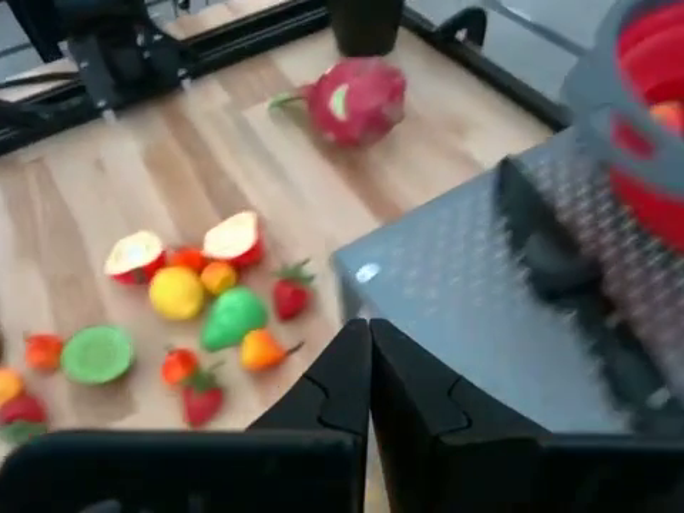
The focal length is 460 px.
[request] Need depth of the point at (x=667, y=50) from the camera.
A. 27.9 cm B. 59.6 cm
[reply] A
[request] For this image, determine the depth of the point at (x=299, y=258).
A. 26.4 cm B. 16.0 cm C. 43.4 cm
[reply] C
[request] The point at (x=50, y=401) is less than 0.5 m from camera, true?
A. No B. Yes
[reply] B
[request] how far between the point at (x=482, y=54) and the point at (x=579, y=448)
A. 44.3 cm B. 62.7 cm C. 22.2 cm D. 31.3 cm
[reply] B
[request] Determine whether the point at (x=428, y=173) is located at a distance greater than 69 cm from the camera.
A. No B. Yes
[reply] A
